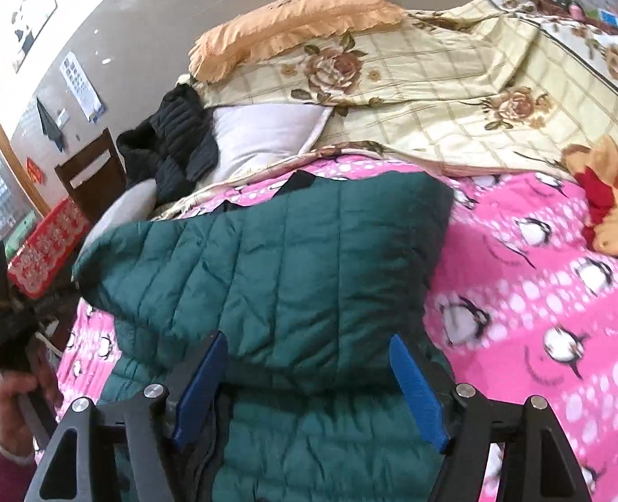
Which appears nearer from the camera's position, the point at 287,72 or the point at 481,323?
the point at 481,323

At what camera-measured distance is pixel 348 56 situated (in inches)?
26.38

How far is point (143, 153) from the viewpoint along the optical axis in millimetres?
794

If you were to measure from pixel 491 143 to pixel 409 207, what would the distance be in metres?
0.454

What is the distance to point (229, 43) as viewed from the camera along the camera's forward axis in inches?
25.92

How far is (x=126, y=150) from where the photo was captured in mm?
781

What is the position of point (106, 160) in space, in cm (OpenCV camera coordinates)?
(-104.1, -48.6, 108.4)

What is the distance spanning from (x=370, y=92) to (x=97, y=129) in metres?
1.590

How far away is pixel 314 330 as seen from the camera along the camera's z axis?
0.202 metres

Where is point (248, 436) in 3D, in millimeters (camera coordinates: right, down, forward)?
(-54, 165, 202)

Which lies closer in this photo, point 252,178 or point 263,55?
point 252,178

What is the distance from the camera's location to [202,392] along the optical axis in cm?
8.1

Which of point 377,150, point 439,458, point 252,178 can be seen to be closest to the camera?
point 439,458

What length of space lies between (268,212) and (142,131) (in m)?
0.863

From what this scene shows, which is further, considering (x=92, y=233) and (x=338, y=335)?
(x=92, y=233)

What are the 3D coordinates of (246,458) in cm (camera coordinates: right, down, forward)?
(-5.4, 18.0, 18.6)

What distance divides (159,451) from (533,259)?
1.140 feet

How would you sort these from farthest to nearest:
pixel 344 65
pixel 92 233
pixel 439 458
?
pixel 92 233 > pixel 344 65 > pixel 439 458

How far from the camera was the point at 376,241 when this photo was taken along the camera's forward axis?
20.9 centimetres

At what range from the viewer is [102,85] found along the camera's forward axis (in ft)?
3.291

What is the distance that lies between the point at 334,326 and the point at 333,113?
2.420ft

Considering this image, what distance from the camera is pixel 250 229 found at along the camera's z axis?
256 mm

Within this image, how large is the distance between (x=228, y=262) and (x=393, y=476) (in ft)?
0.748
